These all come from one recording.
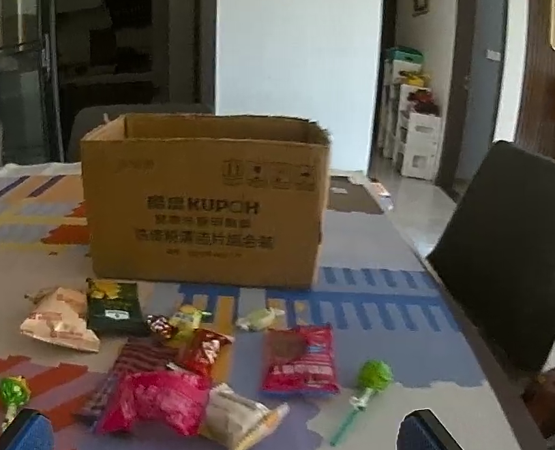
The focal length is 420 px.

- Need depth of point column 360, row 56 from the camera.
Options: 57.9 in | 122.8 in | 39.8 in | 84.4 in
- 57.9 in
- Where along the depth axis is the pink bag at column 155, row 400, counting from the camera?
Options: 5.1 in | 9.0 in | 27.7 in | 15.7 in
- 9.0 in
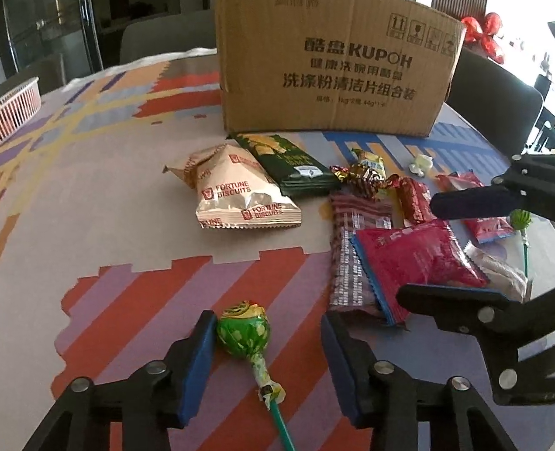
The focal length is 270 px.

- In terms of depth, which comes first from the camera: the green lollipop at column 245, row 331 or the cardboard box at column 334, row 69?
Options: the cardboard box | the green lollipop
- the green lollipop
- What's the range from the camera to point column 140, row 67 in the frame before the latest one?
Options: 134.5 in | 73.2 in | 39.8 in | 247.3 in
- 134.5 in
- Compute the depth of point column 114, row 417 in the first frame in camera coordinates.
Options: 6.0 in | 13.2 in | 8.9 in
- 8.9 in
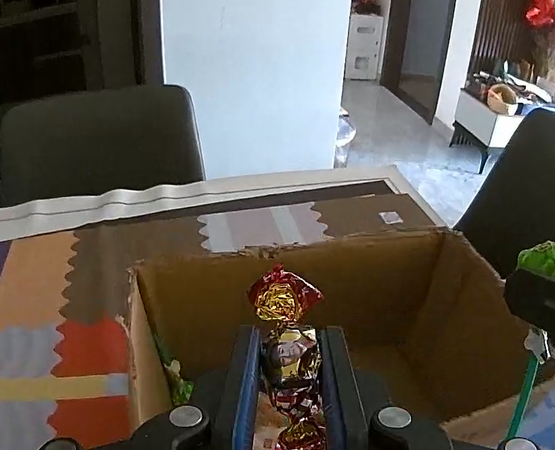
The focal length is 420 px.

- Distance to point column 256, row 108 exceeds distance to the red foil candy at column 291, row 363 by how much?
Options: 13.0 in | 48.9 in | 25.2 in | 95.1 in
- 48.9 in
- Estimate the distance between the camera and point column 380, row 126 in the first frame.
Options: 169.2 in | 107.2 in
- 169.2 in
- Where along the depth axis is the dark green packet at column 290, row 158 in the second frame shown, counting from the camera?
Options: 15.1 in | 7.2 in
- 7.2 in
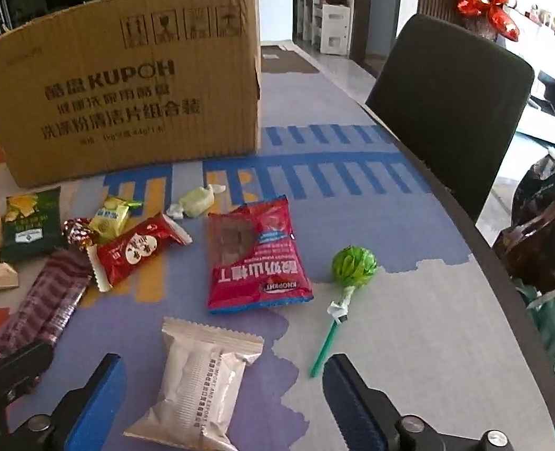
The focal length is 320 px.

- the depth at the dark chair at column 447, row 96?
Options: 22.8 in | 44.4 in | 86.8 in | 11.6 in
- 22.8 in
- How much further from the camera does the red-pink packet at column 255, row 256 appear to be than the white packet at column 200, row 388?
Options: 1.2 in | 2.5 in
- 2.5 in
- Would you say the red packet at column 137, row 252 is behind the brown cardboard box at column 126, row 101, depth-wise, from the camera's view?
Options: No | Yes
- No
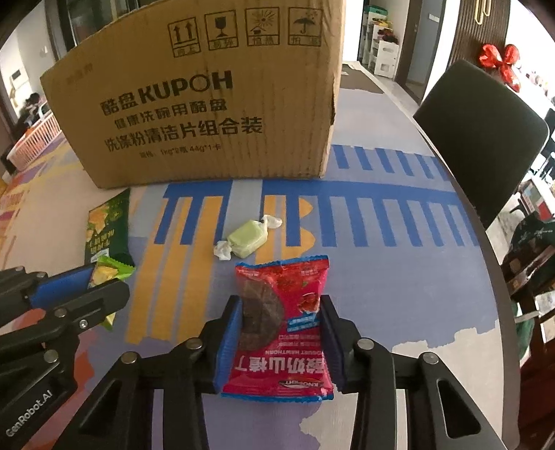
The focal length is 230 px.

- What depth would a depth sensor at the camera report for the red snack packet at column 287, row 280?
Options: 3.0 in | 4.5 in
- 4.5 in
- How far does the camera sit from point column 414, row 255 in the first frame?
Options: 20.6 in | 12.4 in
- 20.6 in
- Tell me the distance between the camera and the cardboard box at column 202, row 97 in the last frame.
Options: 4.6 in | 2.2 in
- 4.6 in
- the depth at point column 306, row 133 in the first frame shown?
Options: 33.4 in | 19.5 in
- 19.5 in
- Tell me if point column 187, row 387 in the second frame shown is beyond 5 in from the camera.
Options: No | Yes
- No
